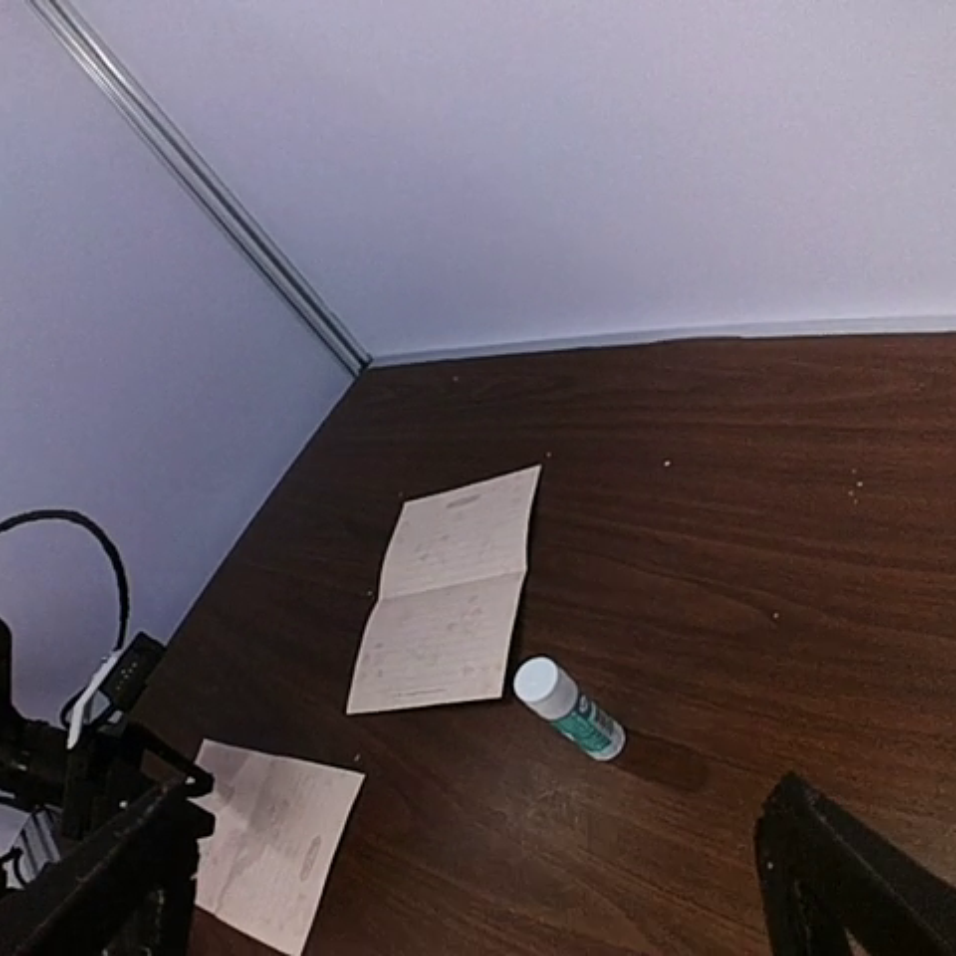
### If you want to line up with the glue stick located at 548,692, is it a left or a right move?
Hmm, right.

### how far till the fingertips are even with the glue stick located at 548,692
About 6.8 in along the axis.

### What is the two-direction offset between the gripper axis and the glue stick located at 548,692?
It's 1.4 in right and 5.0 in down in the gripper's frame.

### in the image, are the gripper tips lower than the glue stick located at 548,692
Yes.

